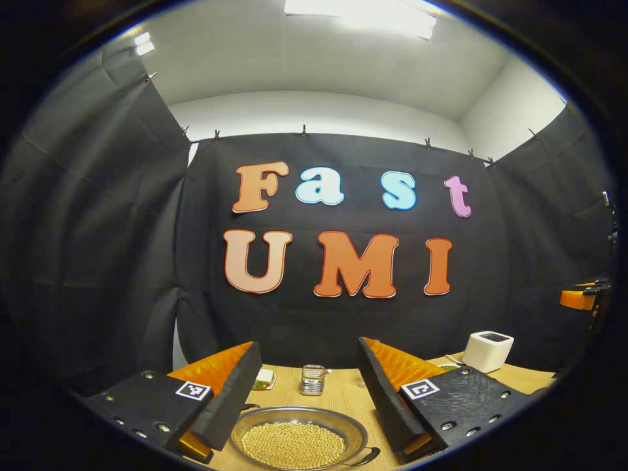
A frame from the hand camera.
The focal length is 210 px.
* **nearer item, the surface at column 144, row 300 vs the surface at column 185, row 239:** The surface at column 144, row 300.
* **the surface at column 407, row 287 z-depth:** 0.846 m.
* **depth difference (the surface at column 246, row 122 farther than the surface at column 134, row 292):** 0.634 m.
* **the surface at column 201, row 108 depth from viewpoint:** 1.250 m.
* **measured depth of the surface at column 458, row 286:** 0.815 m.
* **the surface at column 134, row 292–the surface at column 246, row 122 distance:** 1.328 m.
